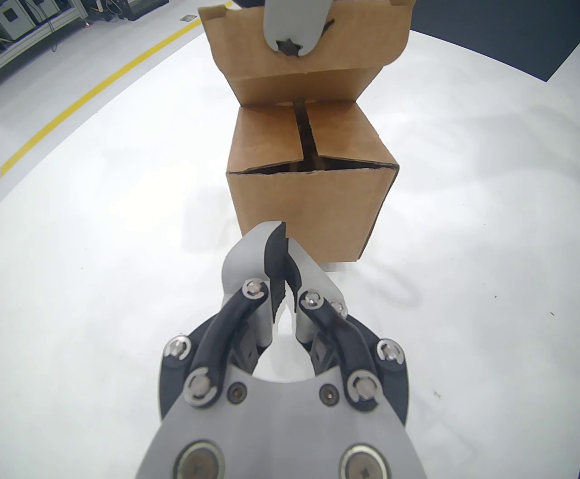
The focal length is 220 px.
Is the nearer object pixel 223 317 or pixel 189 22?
pixel 223 317

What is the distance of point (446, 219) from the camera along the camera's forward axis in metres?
0.194

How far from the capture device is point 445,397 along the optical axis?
137 mm

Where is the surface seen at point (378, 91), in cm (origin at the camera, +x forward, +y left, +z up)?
(27.1, -12.4, 19.6)

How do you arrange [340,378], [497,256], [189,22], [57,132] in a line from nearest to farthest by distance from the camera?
[340,378] → [497,256] → [57,132] → [189,22]

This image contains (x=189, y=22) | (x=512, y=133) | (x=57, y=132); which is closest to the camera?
(x=512, y=133)

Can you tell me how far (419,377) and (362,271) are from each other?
0.272ft

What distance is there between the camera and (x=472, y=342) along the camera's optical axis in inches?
5.94

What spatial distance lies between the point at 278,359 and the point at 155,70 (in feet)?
1.374

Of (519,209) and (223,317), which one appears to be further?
(519,209)

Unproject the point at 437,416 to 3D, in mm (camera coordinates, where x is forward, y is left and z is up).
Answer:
(133, -103, -115)

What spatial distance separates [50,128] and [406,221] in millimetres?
2028

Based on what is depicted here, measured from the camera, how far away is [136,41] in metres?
1.637

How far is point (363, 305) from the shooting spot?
0.166 m

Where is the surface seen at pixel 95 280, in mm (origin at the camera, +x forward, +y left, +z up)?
(180, 163, -32)

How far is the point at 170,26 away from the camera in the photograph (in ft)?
5.674

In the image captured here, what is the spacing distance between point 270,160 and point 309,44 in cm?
4.8

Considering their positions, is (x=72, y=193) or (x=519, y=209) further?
(x=72, y=193)

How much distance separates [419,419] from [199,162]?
0.945 ft

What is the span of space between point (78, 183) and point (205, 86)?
0.199 metres

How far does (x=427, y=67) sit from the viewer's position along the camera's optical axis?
0.293 metres

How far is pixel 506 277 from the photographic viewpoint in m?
0.170

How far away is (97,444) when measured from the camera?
0.131 metres
